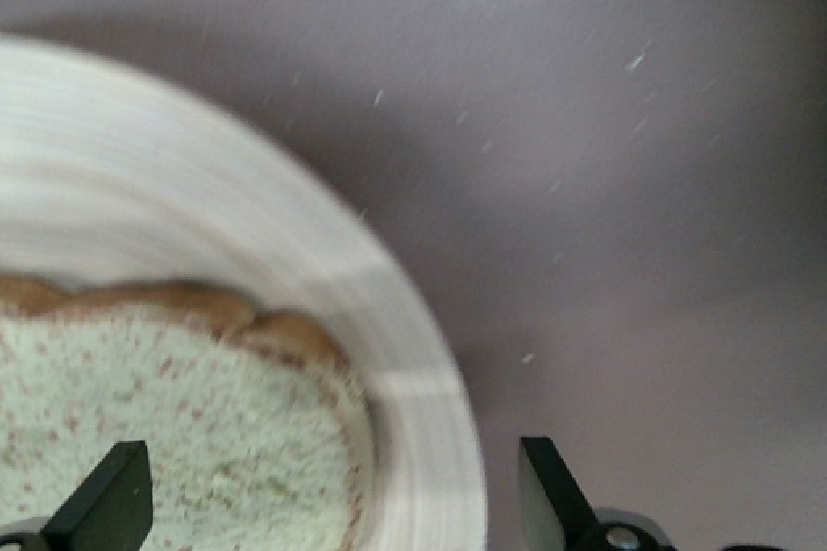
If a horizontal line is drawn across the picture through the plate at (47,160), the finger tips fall below it.
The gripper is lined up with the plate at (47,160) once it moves 8.1 cm to the left and 7.6 cm up.
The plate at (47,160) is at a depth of 17.4 cm.
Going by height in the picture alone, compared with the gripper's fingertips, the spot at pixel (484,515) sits lower.
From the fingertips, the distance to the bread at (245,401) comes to 3.6 cm.
